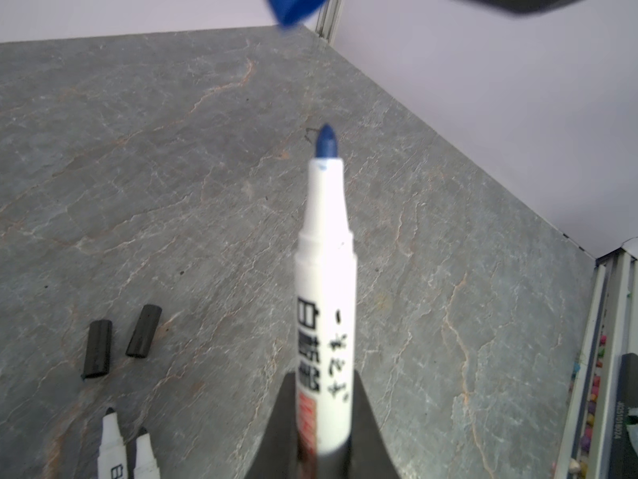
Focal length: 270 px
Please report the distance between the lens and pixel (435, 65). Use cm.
51.8 centimeters
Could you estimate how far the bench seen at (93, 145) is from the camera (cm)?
27.8 centimeters
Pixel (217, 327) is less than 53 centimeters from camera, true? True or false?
True
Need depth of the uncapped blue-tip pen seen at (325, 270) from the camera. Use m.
0.053 meters
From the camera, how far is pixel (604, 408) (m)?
0.291 meters
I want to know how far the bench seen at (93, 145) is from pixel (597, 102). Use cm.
66.8 centimeters
